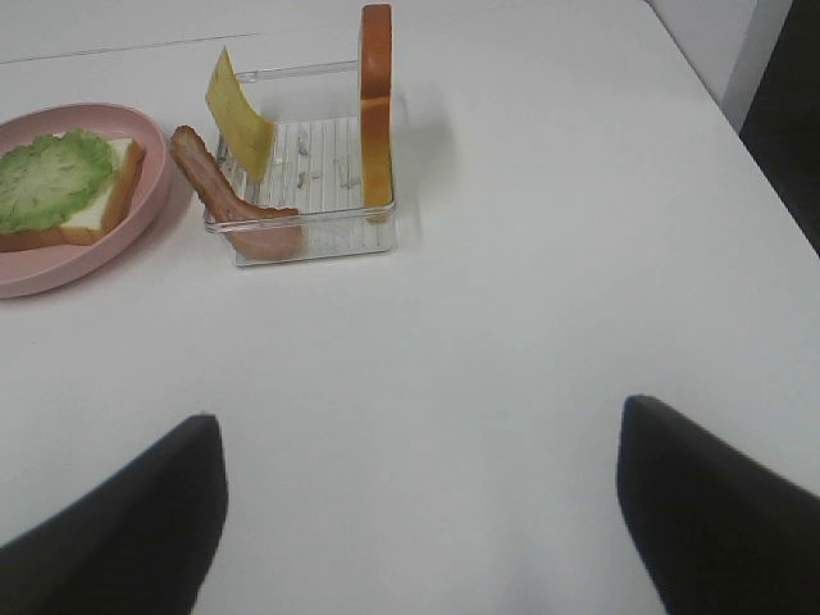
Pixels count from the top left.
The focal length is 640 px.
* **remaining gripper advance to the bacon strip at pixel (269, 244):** 34.1 centimetres
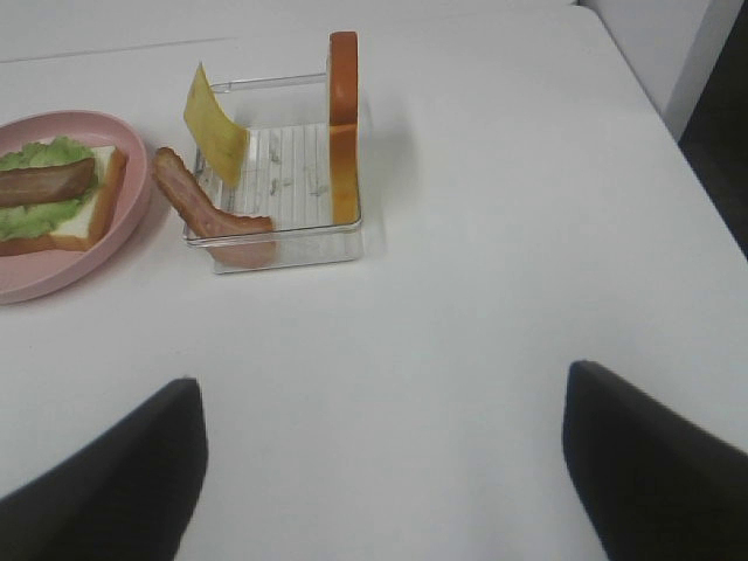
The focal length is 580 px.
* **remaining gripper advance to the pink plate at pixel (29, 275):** 34.1 centimetres
